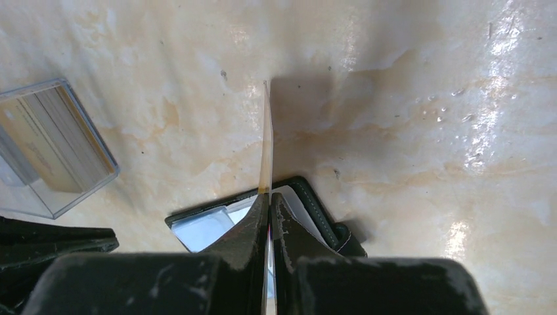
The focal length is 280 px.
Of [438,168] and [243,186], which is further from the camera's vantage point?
[243,186]

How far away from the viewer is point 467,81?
0.113 metres

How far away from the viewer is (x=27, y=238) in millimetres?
213

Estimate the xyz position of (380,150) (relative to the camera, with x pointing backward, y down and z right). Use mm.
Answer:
(-144, -5, 52)

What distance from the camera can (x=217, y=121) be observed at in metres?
0.180

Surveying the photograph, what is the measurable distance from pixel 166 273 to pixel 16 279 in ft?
0.812

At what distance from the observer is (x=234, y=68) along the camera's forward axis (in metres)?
0.155

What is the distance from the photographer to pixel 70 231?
236 millimetres

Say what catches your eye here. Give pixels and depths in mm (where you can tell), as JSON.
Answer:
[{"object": "clear box", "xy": [52, 151]}, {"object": "yellow credit card", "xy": [266, 145], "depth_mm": 171}]

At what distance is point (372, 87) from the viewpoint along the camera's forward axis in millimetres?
130

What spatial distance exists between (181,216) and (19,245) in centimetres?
11.3

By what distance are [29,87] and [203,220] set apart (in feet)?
0.554

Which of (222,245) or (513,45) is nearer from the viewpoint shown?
(222,245)

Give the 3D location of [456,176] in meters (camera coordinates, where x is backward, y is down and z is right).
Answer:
(-0.135, 0.008, 0.085)

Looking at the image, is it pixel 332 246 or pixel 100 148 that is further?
pixel 100 148

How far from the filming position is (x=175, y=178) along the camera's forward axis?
231mm

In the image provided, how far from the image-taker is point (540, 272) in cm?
14.2

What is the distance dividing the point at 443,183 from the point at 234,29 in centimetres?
13.0
